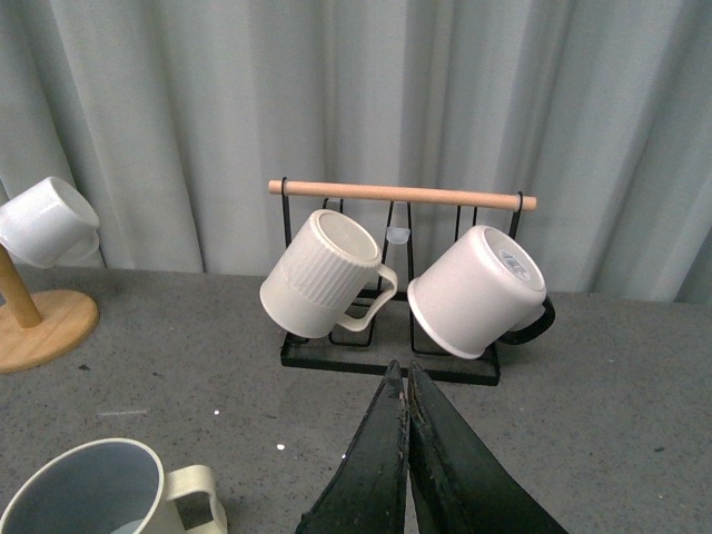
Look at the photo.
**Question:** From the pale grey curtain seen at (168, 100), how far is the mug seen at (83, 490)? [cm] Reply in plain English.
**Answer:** I get 39.9 cm.

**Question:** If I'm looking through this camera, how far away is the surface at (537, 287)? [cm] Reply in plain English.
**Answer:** The camera is 36.4 cm from the surface at (537, 287).

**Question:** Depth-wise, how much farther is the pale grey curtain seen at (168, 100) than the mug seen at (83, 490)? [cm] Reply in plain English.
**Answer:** I'd say 22.2 cm.

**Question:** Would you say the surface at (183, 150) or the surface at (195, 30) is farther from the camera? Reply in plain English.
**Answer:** I think the surface at (183, 150).

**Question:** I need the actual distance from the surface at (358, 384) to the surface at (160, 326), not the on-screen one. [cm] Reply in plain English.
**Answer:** I get 24.6 cm.

